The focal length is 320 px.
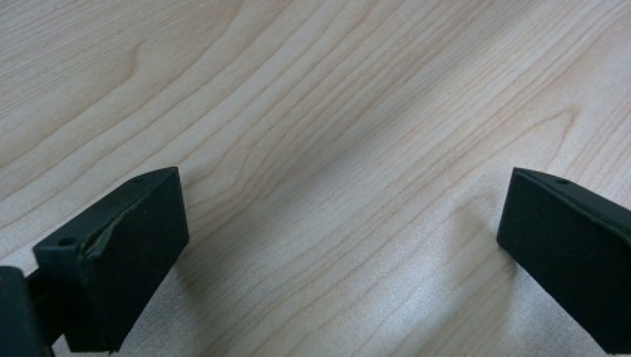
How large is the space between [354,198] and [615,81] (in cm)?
14.2

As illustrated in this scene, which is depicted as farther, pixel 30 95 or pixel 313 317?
pixel 30 95

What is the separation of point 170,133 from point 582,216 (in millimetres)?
147

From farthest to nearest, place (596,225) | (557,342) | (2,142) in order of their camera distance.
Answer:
(2,142) → (557,342) → (596,225)

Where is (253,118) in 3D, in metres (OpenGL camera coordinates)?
(-0.028, 0.027, -0.146)

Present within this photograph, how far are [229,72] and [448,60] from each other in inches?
4.25

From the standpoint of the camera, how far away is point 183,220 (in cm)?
9.4

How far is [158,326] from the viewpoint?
0.351 feet

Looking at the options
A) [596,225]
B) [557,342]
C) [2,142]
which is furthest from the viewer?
[2,142]

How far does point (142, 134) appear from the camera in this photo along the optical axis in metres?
0.14

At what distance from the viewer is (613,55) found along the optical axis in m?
0.16

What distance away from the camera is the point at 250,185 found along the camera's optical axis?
0.13m

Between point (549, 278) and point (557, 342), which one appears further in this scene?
point (557, 342)

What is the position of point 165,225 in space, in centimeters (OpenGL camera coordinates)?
(-4.0, -1.2, -8.5)

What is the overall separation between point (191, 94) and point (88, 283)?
0.363ft

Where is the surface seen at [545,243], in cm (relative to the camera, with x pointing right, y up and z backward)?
(5.9, -1.7, -8.3)

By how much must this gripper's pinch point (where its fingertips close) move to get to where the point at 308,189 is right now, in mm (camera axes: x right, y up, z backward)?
(-12, 3, -20)

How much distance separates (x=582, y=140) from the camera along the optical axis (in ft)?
0.47

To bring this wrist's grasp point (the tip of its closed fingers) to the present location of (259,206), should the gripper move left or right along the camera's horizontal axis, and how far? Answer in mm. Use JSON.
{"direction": "left", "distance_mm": 32}

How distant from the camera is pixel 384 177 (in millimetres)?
136

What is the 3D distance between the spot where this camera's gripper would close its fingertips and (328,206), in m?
0.02

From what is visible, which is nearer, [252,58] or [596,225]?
[596,225]

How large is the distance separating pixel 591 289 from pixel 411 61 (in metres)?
0.12

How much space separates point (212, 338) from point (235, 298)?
1.5 centimetres

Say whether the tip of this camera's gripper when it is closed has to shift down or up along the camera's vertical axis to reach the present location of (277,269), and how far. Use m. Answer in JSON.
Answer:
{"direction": "down", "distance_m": 0.027}

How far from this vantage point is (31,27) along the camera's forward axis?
0.550 feet

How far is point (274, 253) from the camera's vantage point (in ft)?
0.41
